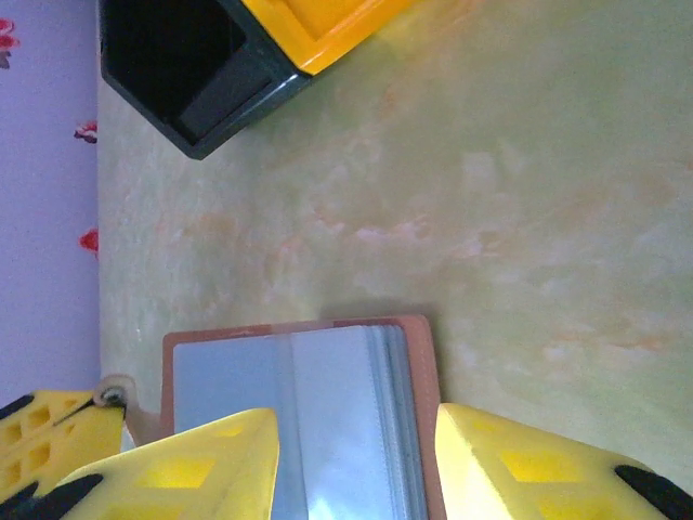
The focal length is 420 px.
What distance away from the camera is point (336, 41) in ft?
0.512

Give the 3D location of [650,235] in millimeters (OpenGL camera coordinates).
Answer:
(80, 7, -111)

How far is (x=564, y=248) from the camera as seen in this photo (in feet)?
0.419

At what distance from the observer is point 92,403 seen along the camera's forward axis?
0.189 meters

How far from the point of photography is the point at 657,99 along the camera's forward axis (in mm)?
110

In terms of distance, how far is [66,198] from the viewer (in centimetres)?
65.1

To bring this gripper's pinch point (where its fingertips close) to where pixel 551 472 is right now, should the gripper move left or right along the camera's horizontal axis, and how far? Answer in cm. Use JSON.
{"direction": "right", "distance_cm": 3.2}

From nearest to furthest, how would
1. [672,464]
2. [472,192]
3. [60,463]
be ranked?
1. [672,464]
2. [472,192]
3. [60,463]

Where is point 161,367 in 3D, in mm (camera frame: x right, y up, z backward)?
(-173, -99, -388)

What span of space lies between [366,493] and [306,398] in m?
0.049

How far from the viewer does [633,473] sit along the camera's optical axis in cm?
6.1

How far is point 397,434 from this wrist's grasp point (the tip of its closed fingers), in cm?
7.4

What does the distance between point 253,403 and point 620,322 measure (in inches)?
6.62

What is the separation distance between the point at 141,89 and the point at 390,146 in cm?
15.6

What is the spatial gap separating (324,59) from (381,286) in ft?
0.314

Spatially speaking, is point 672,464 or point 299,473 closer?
point 672,464

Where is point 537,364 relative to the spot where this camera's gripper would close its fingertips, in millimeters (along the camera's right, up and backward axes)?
(58, 3, -41)

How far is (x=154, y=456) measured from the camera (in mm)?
70

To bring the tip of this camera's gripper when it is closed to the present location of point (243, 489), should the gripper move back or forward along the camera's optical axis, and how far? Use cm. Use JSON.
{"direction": "back", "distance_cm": 2.6}

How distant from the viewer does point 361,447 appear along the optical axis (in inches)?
6.65

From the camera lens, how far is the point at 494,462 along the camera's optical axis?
0.066 metres

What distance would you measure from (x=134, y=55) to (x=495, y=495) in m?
0.273

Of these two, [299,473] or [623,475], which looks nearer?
[623,475]

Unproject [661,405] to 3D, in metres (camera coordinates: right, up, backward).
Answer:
(0.082, -0.038, -0.110)

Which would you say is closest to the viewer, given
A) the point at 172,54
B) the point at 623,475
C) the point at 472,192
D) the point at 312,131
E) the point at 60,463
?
the point at 623,475

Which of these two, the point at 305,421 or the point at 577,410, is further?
the point at 305,421

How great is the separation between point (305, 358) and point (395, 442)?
0.061 metres
